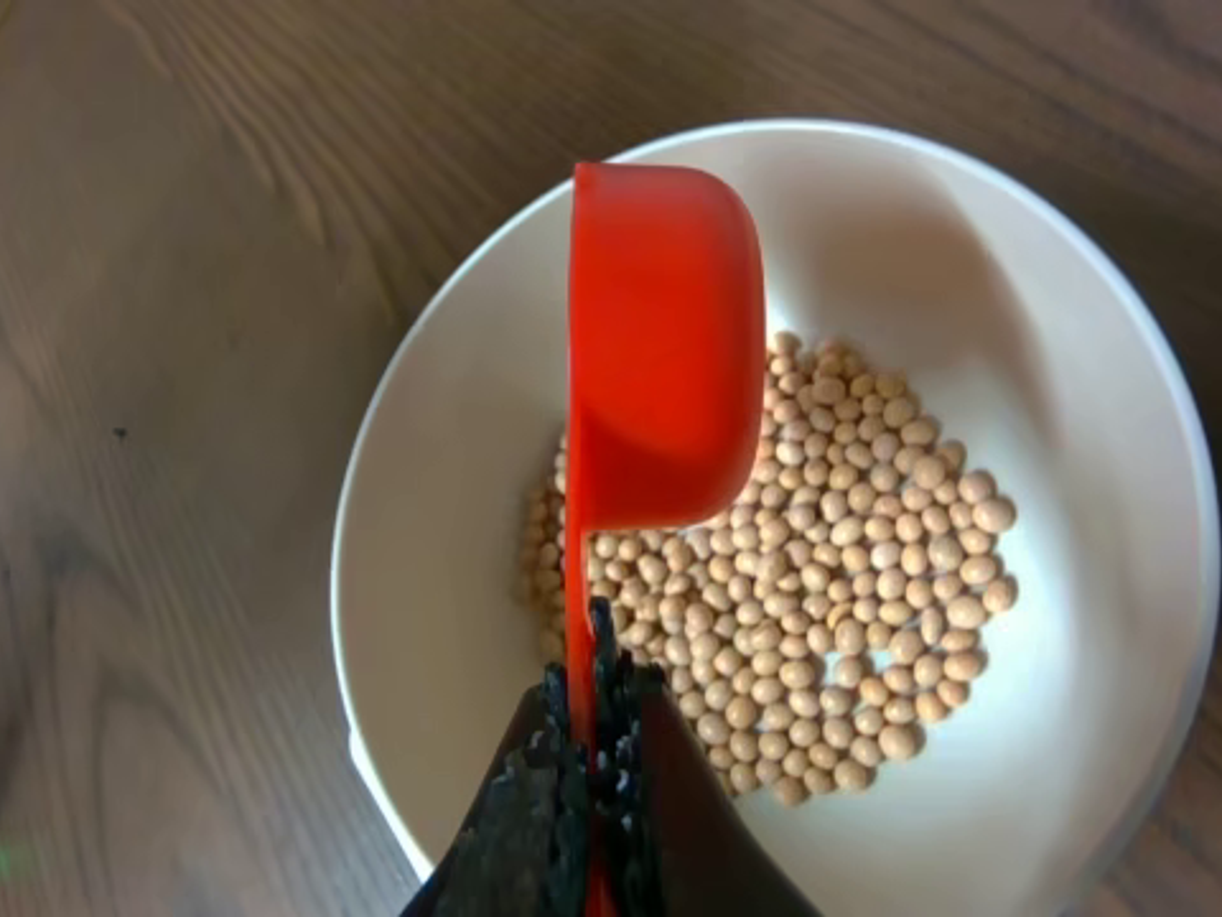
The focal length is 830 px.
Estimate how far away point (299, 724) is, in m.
0.315
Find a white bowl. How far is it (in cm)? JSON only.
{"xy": [927, 266], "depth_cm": 16.7}
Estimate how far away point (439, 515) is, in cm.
20.9
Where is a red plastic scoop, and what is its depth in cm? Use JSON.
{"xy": [668, 347], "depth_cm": 10.9}
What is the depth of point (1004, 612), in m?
0.177
